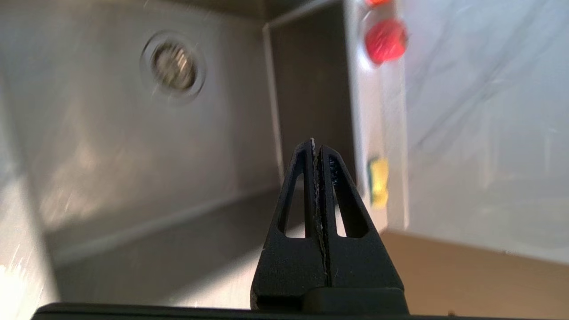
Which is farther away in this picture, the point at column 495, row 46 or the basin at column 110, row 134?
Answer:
Of the point at column 495, row 46 and the basin at column 110, row 134, the one with the larger depth is the point at column 495, row 46.
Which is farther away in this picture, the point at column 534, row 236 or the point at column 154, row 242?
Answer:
Of the point at column 534, row 236 and the point at column 154, row 242, the one with the larger depth is the point at column 534, row 236.
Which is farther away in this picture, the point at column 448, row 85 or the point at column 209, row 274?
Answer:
Of the point at column 448, row 85 and the point at column 209, row 274, the one with the larger depth is the point at column 448, row 85.
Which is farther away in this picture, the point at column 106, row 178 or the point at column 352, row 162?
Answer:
Of the point at column 106, row 178 and the point at column 352, row 162, the one with the larger depth is the point at column 352, row 162.
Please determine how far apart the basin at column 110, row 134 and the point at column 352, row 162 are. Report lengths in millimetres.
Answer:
The distance from the basin at column 110, row 134 to the point at column 352, row 162 is 424 mm.
